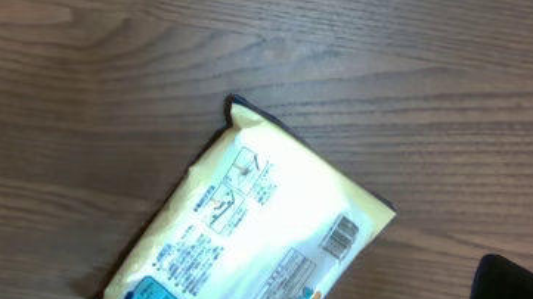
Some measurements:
Query: What forward advance puts the fingertips level with the barcode? Report lengths in cm. Round it.
Result: 17cm
Query: How far is the snack packet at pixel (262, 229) from the end of the gripper fingers? Report lengths in cm. Round it.
Result: 23cm
Query: is the gripper right of the barcode
Write 1 for yes and 0 for no.
Result: 0
